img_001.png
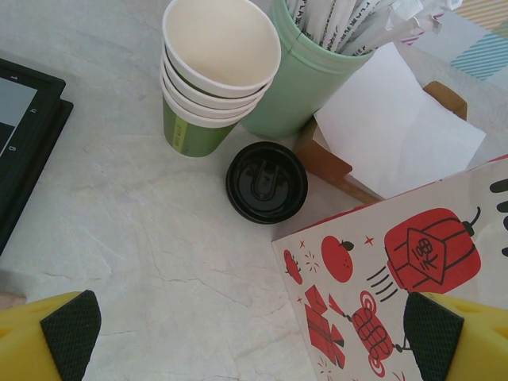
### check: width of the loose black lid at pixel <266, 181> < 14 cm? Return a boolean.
true

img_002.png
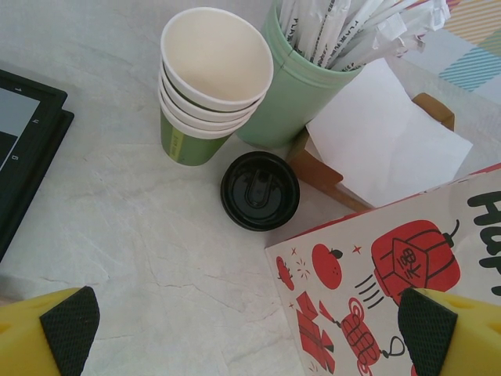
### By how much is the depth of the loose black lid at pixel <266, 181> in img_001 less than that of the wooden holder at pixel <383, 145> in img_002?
6.2 cm

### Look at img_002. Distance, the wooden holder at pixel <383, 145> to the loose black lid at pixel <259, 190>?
19.1 cm

